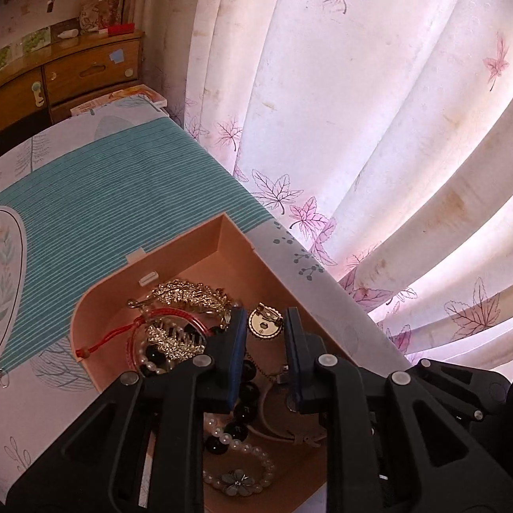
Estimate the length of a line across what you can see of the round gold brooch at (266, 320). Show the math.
True size ≈ 1.8 cm
Endpoints: (258, 338), (272, 308)
Size in the image = √((272 - 258)² + (338 - 308)²) = 33 px
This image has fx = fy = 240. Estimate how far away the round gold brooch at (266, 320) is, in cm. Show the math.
Depth = focal length × true size / size in the image = 240 × 1.8 / 33 = 13.1 cm
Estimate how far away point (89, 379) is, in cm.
12.0
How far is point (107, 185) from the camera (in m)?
0.21
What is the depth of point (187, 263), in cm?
17.9
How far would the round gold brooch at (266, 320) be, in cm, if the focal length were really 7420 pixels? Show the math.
Depth = focal length × true size / size in the image = 7420 × 1.8 / 33 = 404.7 cm
